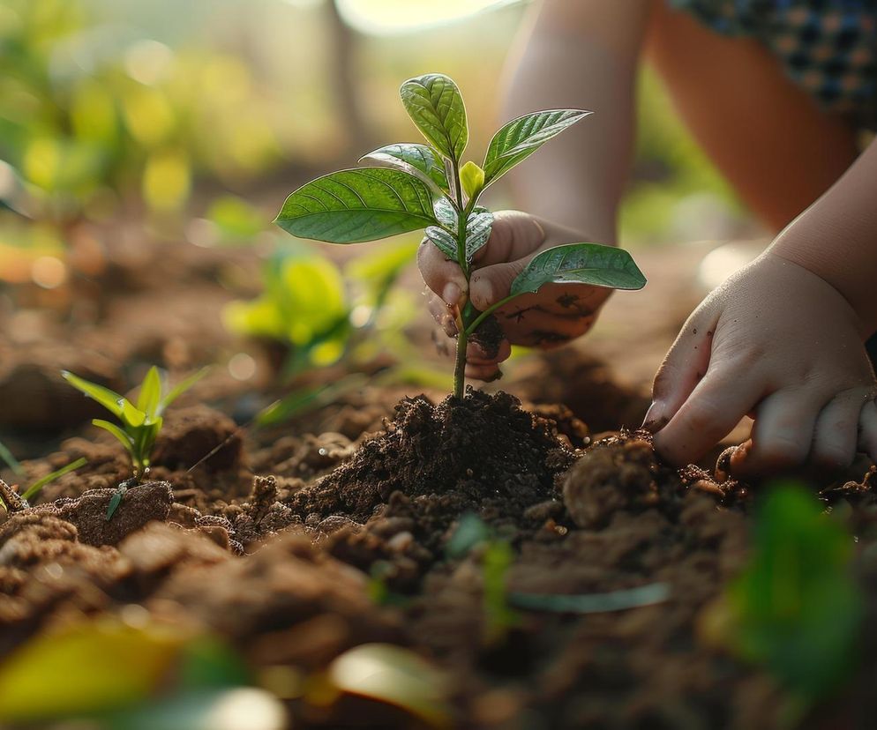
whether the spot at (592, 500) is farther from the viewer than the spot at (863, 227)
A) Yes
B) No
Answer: B
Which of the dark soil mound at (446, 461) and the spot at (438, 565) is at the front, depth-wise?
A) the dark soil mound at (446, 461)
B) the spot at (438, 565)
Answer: B
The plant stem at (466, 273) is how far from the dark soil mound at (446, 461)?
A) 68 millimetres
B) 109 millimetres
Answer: A
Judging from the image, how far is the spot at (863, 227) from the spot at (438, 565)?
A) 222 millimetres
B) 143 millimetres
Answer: A
